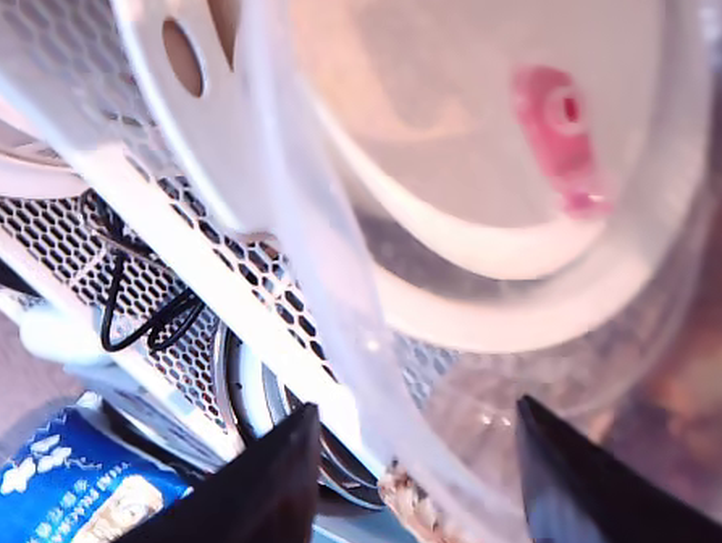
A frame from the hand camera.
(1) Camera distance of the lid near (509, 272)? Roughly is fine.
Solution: 10 inches
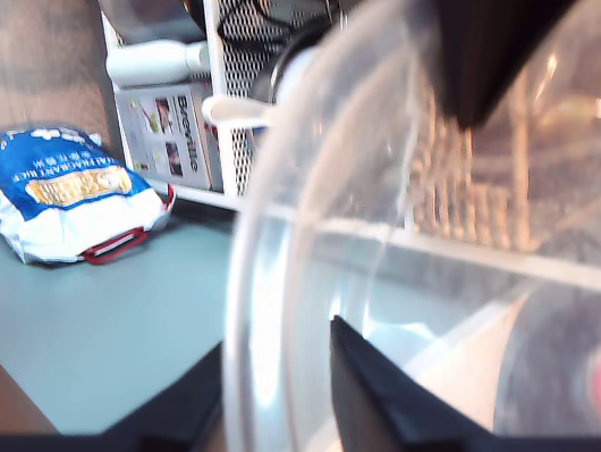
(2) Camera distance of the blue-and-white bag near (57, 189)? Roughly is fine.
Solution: 33 inches
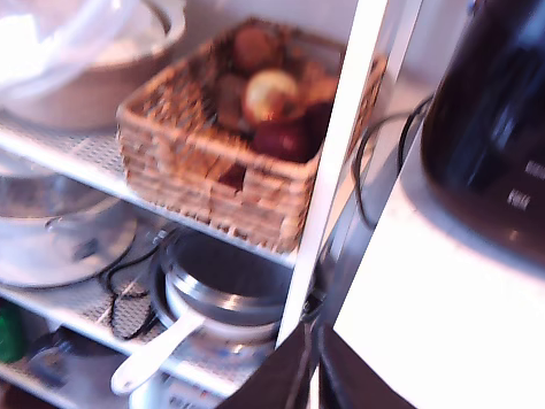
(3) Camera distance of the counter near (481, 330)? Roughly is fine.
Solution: 15 inches
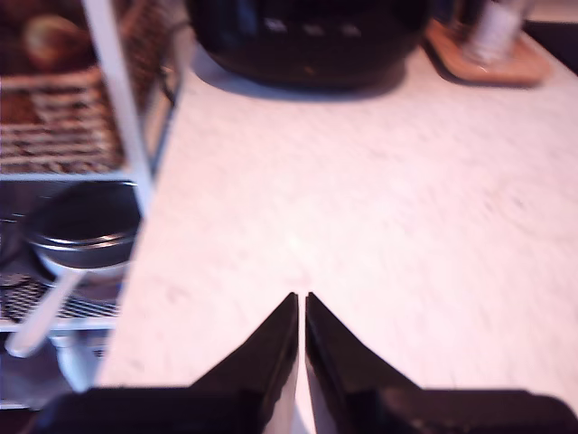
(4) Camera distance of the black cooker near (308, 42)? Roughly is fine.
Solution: 14 inches
